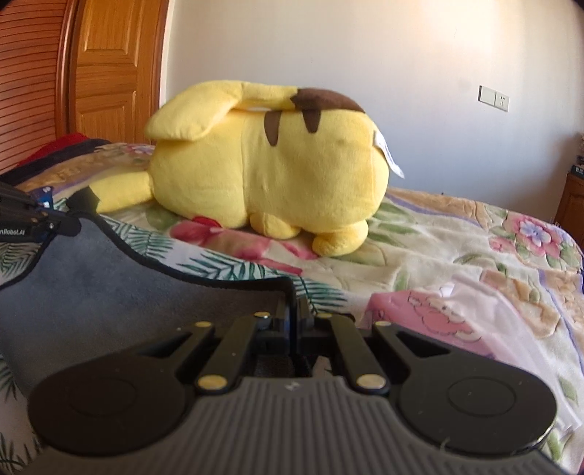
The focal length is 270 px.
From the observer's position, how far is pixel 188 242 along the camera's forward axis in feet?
1.130

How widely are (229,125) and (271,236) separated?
0.569 feet

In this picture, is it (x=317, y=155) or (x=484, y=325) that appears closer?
(x=484, y=325)

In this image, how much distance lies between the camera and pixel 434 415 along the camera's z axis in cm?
4.1

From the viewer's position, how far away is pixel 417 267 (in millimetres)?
343

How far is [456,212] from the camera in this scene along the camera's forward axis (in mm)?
512

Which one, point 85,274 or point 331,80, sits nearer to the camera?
point 85,274

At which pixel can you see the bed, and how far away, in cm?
(456, 256), 39.3 cm

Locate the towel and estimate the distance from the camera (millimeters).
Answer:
(120,289), 186 millimeters

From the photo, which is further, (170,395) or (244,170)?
(244,170)

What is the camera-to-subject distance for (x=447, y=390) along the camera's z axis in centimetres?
4.8

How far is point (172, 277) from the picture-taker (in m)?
0.199

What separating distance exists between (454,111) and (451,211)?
85.6 cm

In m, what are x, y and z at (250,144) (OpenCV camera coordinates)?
(-0.061, -0.133, 0.359)

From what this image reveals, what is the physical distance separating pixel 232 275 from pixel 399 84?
1.242 m

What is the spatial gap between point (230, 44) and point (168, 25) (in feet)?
1.796

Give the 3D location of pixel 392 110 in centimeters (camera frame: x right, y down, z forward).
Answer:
(47.2, -62.1, 113.3)

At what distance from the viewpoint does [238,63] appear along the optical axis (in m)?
1.252

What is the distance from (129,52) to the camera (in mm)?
1070
